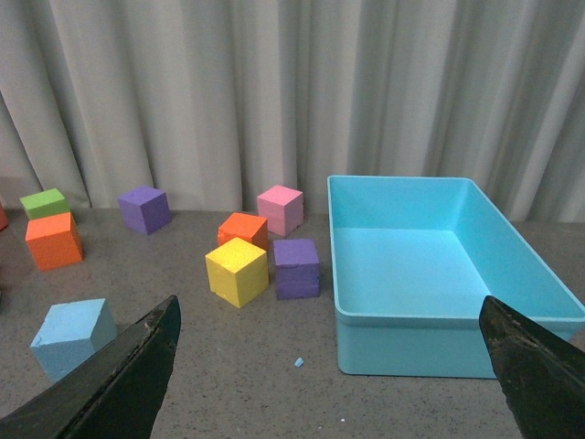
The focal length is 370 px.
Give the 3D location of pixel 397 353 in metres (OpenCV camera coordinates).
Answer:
(0.104, 0.130, 0.363)

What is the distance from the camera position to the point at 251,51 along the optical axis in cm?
59.5

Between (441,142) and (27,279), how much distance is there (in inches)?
28.87

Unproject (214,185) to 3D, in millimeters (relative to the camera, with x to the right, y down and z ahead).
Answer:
(-150, -74, 695)

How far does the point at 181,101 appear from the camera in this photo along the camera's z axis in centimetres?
61.9

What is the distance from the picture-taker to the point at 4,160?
67.7cm

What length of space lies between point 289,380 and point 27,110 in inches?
24.21

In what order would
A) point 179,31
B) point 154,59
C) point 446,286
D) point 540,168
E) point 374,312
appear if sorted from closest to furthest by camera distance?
point 374,312 → point 446,286 → point 179,31 → point 154,59 → point 540,168

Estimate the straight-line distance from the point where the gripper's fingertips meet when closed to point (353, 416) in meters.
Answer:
0.308

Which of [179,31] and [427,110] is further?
[427,110]

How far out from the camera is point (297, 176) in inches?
28.30

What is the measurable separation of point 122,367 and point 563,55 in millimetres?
745

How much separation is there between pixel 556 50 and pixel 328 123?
382 mm

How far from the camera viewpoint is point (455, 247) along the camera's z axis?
1.970ft

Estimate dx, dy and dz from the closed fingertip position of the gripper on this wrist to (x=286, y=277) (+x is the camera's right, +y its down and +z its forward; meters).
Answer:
(-0.016, 0.048, 0.377)

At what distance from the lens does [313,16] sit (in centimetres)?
58.1

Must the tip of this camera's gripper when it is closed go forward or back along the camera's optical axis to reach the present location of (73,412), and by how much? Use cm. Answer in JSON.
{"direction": "back", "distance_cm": 4.0}

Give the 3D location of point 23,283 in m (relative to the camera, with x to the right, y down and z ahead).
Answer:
(-0.403, 0.089, 0.539)

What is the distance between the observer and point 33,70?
23.25 inches

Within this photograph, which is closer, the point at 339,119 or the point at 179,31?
the point at 179,31

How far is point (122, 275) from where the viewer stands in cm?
55.0

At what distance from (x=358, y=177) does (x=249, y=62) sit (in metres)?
0.267

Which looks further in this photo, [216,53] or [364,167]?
[364,167]

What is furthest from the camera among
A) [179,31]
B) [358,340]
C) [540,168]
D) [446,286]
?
[540,168]

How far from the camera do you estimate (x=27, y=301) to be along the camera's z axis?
0.504 meters

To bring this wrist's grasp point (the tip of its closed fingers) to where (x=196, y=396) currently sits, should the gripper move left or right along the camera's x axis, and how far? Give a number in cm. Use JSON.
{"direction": "left", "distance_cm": 10.8}

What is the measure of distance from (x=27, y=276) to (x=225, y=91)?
1.399ft
